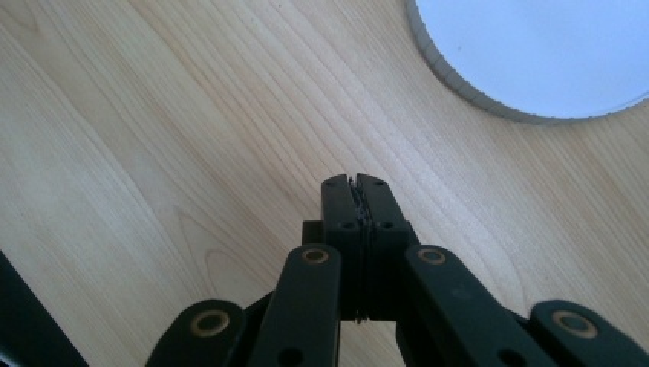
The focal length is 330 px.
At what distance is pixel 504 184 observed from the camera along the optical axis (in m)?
0.193

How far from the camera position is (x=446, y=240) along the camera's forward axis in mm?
193

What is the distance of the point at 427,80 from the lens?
0.194 meters

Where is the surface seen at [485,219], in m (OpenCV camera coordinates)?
(0.094, 0.021, 0.193)

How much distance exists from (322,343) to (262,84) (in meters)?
0.173

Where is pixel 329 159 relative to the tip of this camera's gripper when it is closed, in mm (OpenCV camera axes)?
(-5, -20, 83)

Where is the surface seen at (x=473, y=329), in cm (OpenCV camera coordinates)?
(2.3, 2.2, 5.0)

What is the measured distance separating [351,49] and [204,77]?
8.9 centimetres

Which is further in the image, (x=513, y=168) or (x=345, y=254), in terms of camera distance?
(x=513, y=168)

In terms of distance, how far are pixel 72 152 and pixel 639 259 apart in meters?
0.339

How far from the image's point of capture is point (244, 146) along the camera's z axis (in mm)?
196

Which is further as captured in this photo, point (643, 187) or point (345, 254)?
point (643, 187)

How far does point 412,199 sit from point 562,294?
4.06 inches

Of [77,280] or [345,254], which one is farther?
[77,280]

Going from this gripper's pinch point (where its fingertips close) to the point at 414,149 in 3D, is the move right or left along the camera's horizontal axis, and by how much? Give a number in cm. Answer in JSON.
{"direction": "right", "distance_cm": 4.4}

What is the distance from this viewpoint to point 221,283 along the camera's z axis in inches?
7.72

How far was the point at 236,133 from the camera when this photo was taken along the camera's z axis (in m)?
0.197

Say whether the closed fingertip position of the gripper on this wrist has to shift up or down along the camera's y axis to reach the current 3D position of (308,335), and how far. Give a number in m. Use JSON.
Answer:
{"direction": "down", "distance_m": 0.017}

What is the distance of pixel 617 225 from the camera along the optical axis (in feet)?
0.628

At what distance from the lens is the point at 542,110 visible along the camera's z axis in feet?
0.586

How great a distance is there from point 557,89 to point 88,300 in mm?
297

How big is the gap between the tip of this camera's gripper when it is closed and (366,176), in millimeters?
20

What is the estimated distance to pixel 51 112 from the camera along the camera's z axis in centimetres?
19.9

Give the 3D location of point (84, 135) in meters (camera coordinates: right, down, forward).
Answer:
(-0.144, -0.029, 0.199)

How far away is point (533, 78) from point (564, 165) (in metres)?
0.055
